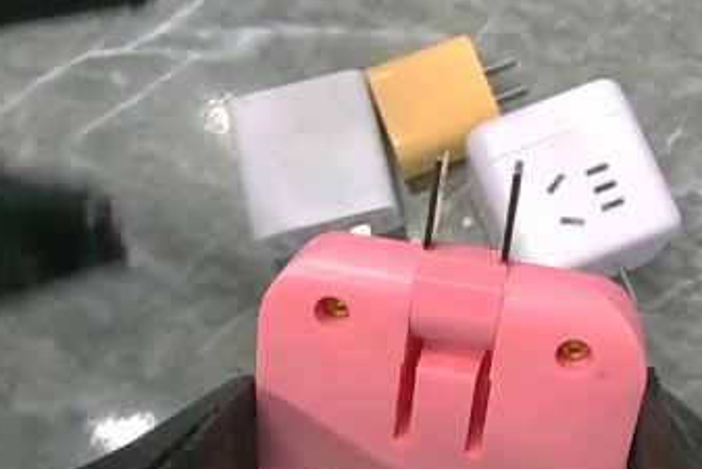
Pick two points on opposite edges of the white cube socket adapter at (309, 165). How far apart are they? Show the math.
Physical size ≈ 5.2 cm
Edge pixels: (243, 182), (382, 147)
Size in the image = √((382 - 243)² + (182 - 147)²) = 143 px
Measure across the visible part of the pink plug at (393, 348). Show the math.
Physical size ≈ 6.4 cm
Edge pixels: (258, 319), (639, 401)
Size in the image = √((639 - 258)² + (401 - 319)²) = 390 px
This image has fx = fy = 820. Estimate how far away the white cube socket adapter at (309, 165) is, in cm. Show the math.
Depth = focal length × physical size / size in the image = 820 × 5.2 / 143 = 29.8 cm
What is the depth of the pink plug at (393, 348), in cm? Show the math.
Depth = focal length × physical size / size in the image = 820 × 6.4 / 390 = 13.5 cm
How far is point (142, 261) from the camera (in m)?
0.32
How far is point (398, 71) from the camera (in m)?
0.31
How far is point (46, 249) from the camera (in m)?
0.11
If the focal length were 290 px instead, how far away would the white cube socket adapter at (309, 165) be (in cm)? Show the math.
Depth = focal length × physical size / size in the image = 290 × 5.2 / 143 = 10.5 cm
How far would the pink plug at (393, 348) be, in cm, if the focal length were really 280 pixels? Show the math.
Depth = focal length × physical size / size in the image = 280 × 6.4 / 390 = 4.6 cm
